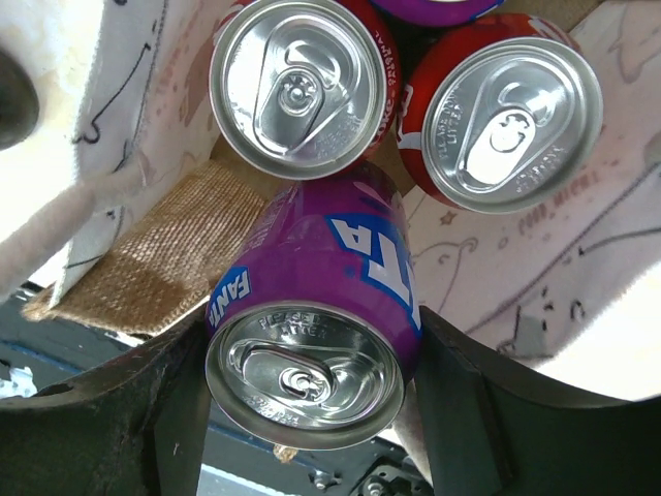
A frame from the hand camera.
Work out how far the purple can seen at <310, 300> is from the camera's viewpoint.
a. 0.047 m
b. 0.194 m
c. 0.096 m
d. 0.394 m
c
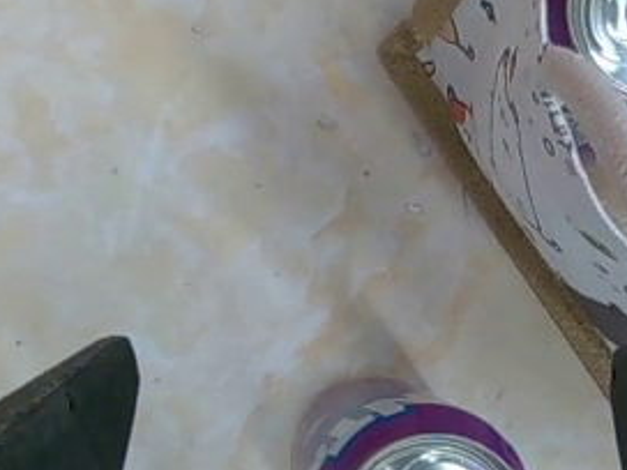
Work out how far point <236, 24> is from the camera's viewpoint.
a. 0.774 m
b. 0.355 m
b
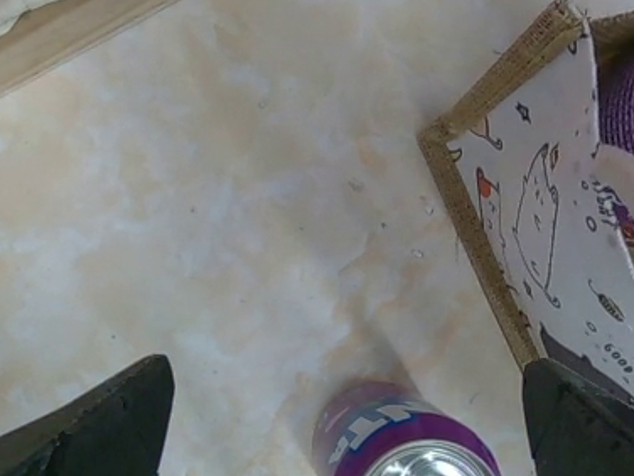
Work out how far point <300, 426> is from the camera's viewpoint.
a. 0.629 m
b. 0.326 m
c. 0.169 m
b
